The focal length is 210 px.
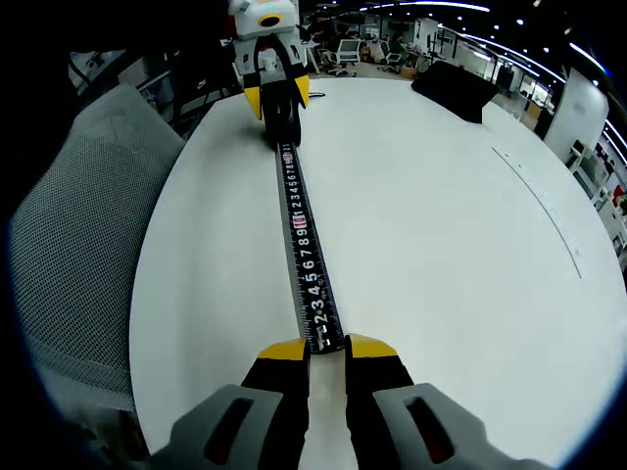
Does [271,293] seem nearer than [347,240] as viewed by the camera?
Yes

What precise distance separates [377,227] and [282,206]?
0.088 meters

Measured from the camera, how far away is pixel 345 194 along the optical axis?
0.202 m

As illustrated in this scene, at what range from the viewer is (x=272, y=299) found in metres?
0.147

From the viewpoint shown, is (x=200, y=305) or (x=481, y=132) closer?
(x=200, y=305)

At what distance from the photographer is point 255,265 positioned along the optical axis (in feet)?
0.532

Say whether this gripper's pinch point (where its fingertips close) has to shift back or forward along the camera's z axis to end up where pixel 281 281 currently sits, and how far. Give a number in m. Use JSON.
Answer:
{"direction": "forward", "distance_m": 0.029}

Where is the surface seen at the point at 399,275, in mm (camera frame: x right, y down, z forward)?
(61, 28, 153)

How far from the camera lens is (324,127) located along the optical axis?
0.286 meters

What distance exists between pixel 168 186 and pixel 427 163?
1.187 feet

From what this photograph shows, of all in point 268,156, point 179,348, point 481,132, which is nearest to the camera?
point 179,348

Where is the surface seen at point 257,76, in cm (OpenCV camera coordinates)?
(-8.3, -21.3, 20.0)

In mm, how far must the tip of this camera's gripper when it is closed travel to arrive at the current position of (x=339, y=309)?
22

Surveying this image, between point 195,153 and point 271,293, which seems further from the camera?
point 195,153

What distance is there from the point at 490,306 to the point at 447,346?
0.059 meters

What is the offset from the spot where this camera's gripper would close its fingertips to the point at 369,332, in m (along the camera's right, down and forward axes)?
(0.030, 0.002, 0.005)

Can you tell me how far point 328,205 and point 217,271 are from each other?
0.388 ft

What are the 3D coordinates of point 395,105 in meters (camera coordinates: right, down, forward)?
(0.158, -0.286, 0.353)

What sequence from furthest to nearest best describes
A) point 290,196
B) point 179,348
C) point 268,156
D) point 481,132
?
point 481,132 → point 268,156 → point 290,196 → point 179,348

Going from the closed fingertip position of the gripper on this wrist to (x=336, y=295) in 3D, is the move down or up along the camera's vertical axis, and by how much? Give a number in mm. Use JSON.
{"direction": "up", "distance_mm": 22}

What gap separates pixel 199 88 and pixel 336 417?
1276mm

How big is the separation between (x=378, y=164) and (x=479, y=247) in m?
0.148

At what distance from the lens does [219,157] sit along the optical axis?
0.854 feet

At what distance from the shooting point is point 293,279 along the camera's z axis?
14.7 cm

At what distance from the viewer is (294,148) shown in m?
0.231

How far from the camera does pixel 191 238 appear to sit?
18.1 centimetres

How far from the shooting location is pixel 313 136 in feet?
0.890
